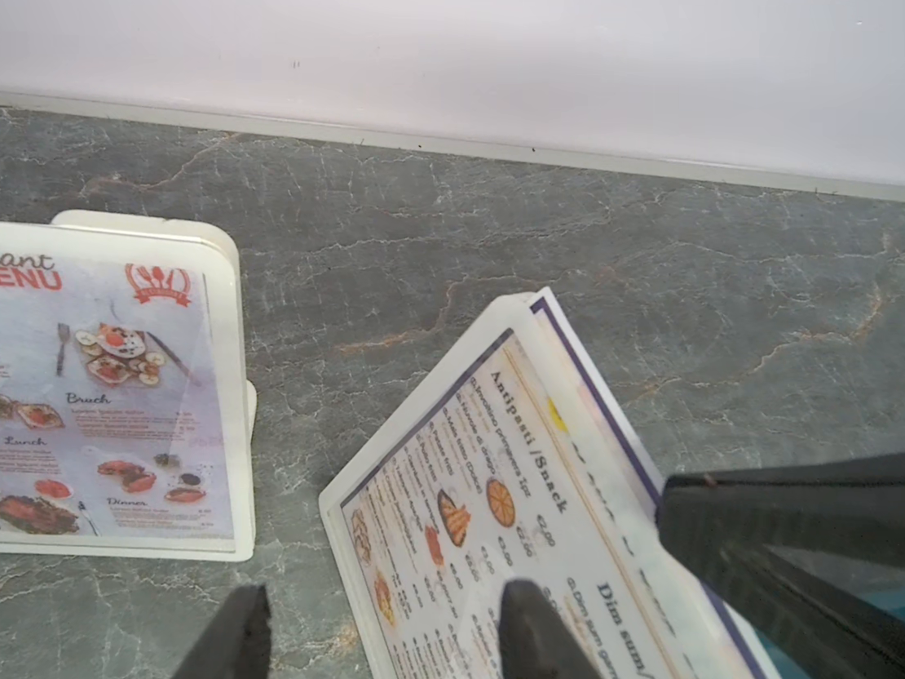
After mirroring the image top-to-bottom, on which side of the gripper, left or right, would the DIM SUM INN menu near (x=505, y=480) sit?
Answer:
right
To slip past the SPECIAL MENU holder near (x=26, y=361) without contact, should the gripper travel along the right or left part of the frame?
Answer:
right
